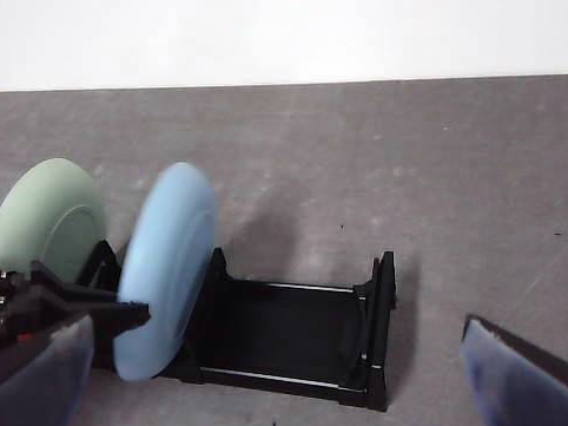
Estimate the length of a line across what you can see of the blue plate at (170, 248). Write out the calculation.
Physical span ≈ 18.2 cm
Edge pixels: (130, 379), (194, 167)
Span in the image = √((194 − 130)² + (379 − 167)²) = 221 px
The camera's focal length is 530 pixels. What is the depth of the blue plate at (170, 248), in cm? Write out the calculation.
Depth = focal length × physical span / span in the image = 530 × 18.2 / 221 = 43.6 cm
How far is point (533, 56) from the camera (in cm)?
73.2
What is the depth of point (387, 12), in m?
0.73
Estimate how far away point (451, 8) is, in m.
0.71
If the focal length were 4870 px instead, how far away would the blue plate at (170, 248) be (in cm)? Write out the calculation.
Depth = focal length × physical span / span in the image = 4870 × 18.2 / 221 = 401.1 cm
